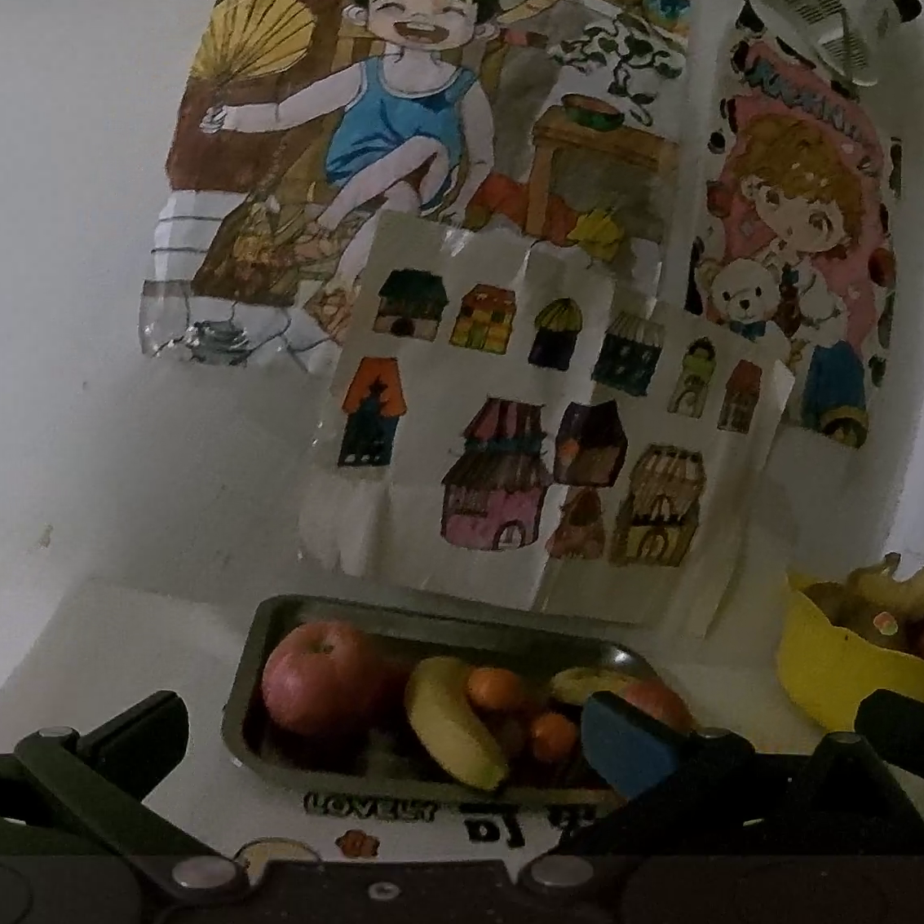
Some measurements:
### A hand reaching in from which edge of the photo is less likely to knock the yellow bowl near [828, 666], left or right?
left

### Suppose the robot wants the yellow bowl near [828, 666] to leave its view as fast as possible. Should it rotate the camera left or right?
left

